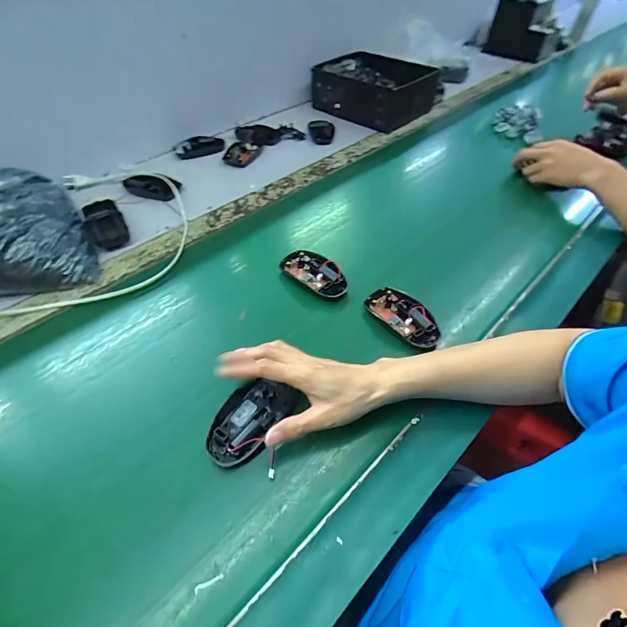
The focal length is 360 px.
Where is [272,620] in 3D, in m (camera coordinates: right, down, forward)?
(-0.032, 0.238, 0.278)

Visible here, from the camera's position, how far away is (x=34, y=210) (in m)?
0.481

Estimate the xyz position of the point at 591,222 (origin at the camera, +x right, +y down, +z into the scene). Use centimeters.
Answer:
(46.7, -15.2, 60.2)

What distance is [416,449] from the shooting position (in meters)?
0.363

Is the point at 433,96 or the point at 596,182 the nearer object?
the point at 596,182

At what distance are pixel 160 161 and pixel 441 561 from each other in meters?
0.835

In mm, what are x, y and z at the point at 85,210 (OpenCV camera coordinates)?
(-365, -166, 576)

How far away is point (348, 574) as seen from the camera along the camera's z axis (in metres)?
0.294

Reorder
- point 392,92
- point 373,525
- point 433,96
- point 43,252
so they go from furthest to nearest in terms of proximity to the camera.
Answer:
point 433,96, point 392,92, point 43,252, point 373,525

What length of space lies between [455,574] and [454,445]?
0.157 meters

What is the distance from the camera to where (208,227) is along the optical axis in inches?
23.01

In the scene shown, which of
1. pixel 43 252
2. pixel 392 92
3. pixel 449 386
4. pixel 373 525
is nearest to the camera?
pixel 373 525

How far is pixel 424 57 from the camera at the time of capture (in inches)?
42.40

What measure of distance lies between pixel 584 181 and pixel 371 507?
0.631m

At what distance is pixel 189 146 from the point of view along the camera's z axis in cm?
75.6

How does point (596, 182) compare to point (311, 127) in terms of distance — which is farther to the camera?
point (311, 127)

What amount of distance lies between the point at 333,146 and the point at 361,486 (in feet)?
2.301

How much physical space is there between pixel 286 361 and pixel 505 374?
21.9 centimetres

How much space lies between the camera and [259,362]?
348 mm

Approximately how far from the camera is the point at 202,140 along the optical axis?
76.2 centimetres

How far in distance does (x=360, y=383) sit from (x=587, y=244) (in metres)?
0.473

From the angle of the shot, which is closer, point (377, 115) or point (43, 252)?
point (43, 252)

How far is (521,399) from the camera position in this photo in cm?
37.0
